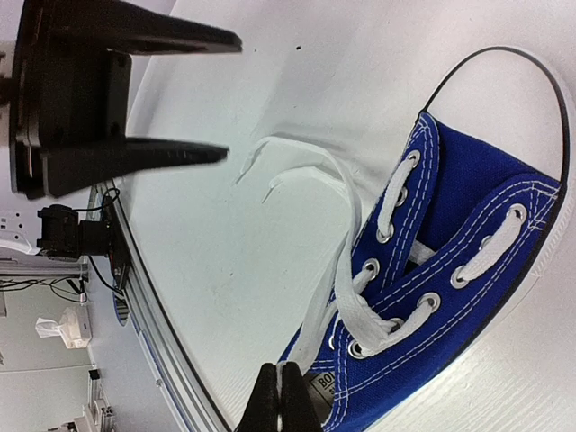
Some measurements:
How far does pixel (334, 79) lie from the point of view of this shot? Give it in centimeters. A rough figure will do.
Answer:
21 cm
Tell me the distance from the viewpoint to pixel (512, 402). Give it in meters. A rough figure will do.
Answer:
0.11 m
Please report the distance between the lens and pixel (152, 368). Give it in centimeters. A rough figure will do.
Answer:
37 cm
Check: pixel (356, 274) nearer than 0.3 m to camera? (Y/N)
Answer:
Y
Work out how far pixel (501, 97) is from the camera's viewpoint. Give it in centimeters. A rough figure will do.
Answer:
10 cm
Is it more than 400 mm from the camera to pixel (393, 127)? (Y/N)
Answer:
N
